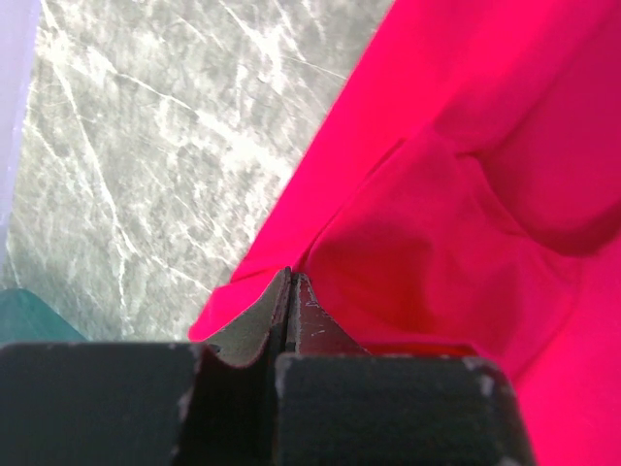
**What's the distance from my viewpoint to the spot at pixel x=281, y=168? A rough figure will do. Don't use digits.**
twenty-four centimetres

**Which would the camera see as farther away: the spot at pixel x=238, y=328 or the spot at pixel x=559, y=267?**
the spot at pixel x=559, y=267

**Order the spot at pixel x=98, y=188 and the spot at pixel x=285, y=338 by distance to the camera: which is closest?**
the spot at pixel x=285, y=338

